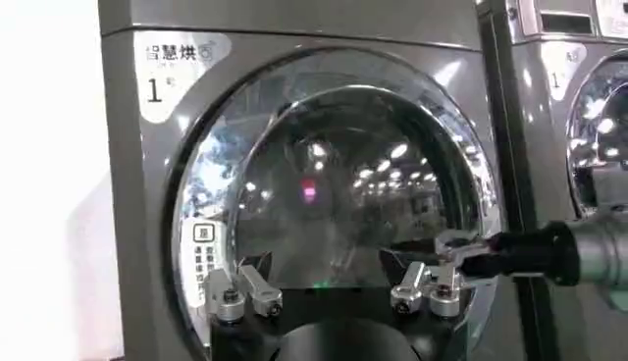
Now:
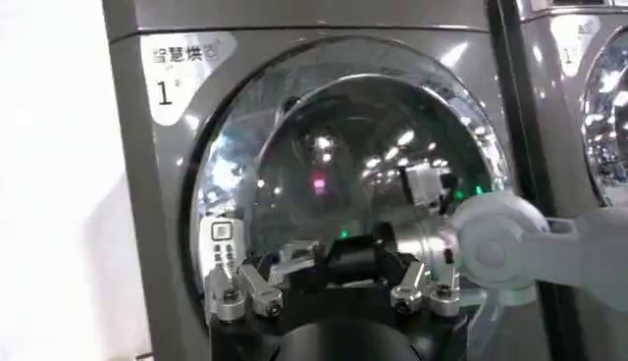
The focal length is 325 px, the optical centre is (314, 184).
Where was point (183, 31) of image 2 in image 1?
[178, 30]
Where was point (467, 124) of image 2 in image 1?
[458, 142]
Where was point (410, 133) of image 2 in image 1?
[403, 148]
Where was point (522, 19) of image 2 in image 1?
[513, 42]
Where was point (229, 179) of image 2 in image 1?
[216, 181]
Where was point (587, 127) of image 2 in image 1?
[572, 151]
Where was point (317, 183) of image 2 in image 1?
[308, 191]
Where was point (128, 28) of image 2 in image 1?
[122, 23]
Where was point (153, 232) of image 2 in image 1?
[134, 231]
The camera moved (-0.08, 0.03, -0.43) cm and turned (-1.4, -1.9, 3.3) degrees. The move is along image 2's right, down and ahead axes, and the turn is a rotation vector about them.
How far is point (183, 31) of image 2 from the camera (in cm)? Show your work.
Match in image 1: (178, 30)
Lens distortion: small
With the camera's turn undone = (178, 30) rotated by (1.4, 1.9, -3.3) degrees = (180, 30)
Parallax in x = 180 - 183 = -3 px, too small to triangulate
Estimated depth ≈ 43.5 cm
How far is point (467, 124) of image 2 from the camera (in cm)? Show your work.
Match in image 1: (458, 142)
Lens distortion: small
With the camera's turn undone = (458, 142) rotated by (1.4, 1.9, -3.3) degrees = (469, 124)
Parallax in x = 469 - 467 = 2 px, too small to triangulate
Estimated depth ≈ 54.3 cm
